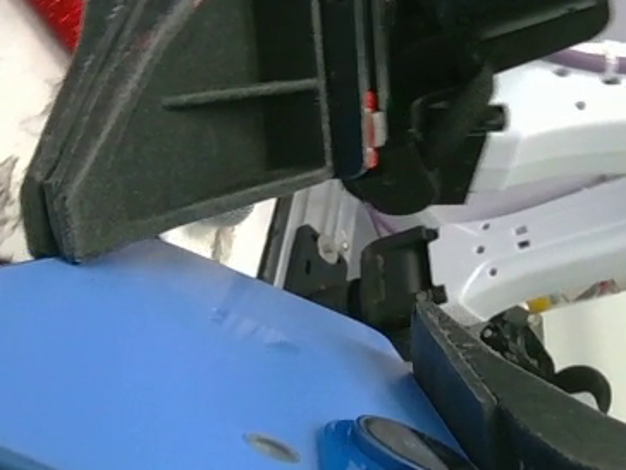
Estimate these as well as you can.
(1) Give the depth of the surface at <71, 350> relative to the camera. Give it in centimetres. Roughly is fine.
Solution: 8 centimetres.
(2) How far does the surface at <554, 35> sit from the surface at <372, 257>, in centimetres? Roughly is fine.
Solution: 28 centimetres.
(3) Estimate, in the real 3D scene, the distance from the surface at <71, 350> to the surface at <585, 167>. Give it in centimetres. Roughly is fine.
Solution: 29 centimetres.
